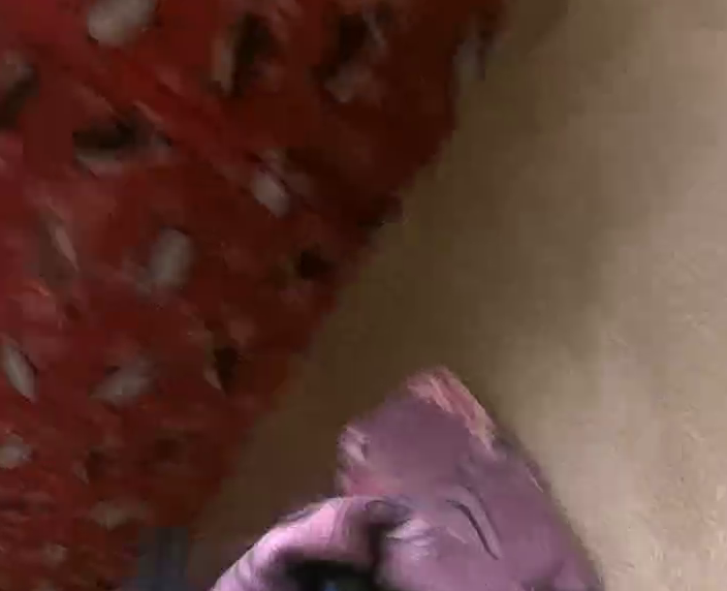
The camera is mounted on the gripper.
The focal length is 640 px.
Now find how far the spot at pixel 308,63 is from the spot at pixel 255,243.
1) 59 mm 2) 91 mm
2) 91 mm
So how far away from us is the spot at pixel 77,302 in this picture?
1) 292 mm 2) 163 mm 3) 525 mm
1) 292 mm
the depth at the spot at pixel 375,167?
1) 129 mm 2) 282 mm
2) 282 mm
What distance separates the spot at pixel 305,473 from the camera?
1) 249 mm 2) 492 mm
1) 249 mm
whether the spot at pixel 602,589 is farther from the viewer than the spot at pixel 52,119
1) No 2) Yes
1) No
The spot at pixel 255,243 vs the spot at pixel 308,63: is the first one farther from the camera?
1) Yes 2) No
1) Yes
